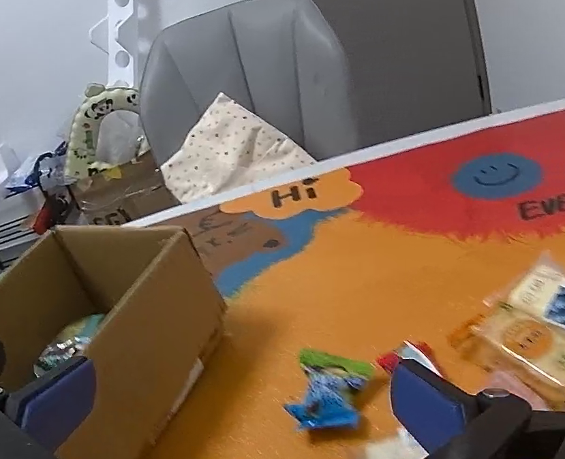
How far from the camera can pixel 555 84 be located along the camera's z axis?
139.4 centimetres

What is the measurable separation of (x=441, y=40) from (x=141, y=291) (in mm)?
1962

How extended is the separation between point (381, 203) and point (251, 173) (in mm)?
606

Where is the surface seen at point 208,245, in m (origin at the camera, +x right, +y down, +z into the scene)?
(-0.078, 0.017, 0.537)

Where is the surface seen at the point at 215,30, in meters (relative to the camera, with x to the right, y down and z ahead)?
(-0.147, -0.457, 1.104)

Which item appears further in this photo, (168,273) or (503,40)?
(503,40)

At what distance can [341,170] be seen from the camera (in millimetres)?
593

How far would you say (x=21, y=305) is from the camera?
39.2cm

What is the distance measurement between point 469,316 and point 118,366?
24.3 cm

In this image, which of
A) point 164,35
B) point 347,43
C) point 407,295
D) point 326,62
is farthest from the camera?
point 347,43

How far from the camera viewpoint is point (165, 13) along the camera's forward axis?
1834mm

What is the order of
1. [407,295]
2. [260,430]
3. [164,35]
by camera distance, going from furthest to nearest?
1. [164,35]
2. [407,295]
3. [260,430]

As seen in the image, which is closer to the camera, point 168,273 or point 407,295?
point 168,273

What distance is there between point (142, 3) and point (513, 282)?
185.1 cm

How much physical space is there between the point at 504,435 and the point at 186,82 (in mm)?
1132

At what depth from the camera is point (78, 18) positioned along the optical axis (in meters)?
1.800

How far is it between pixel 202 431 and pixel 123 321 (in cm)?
9.9

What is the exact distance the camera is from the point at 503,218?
0.430m

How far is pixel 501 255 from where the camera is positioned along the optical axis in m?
0.391

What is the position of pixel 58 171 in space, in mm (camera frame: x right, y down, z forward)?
(-845, -226, 1800)

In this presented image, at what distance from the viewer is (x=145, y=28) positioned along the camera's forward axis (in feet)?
6.061

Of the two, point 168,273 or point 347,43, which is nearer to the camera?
point 168,273

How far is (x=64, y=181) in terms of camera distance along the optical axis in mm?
1820
